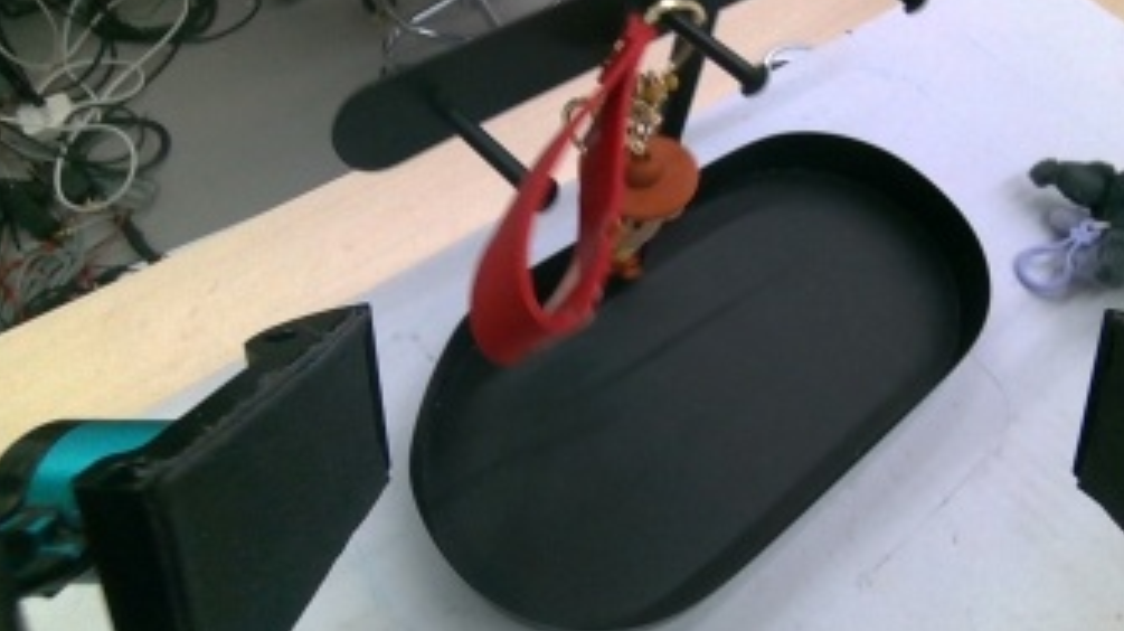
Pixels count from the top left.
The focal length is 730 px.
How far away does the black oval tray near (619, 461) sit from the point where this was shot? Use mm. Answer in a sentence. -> Along the camera's viewing axis, the black oval tray near (619, 461) is 316 mm out.
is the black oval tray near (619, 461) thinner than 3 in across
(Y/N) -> N
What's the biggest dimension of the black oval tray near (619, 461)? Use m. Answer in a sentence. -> The longest measurement of the black oval tray near (619, 461) is around 0.294 m.
